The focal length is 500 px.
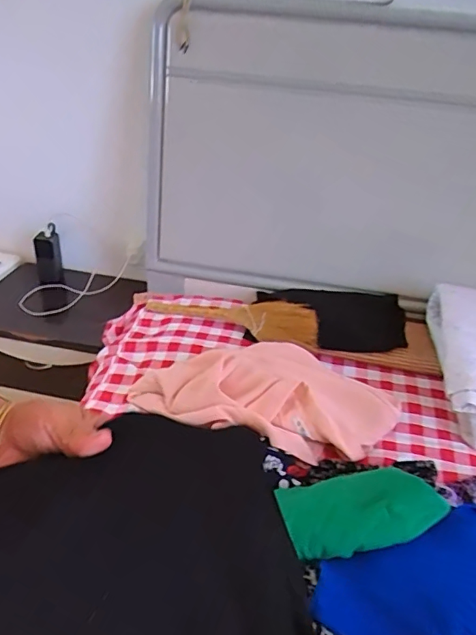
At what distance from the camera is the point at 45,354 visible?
1130 millimetres

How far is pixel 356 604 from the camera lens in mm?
526

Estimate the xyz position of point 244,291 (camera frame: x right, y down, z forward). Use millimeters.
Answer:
(15, -62, 1181)

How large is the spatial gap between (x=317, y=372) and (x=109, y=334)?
1.677ft

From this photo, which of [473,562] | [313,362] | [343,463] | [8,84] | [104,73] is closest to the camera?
[473,562]

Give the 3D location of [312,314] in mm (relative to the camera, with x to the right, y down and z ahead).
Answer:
(151, -6, 1023)

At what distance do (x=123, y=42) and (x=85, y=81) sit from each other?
15.4 centimetres

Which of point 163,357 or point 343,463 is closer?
point 343,463

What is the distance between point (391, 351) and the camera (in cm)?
103.2

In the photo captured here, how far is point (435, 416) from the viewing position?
92.6cm

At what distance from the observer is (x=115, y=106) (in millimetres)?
1198

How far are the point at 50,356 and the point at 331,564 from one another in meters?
0.789

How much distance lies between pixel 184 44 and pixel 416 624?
1.043 meters

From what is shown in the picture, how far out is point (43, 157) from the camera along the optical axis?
4.428 feet

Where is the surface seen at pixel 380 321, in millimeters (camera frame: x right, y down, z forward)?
(310, 8, 1094)

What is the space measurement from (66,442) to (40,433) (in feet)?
0.073

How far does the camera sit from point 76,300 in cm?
126.3

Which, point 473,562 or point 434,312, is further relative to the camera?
point 434,312

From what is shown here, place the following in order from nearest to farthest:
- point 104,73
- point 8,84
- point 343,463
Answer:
1. point 343,463
2. point 104,73
3. point 8,84

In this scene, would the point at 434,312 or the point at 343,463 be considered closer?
the point at 343,463

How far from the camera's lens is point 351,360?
1034mm

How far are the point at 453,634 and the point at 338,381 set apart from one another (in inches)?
17.53

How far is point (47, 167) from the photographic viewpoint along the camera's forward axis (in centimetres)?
134.7
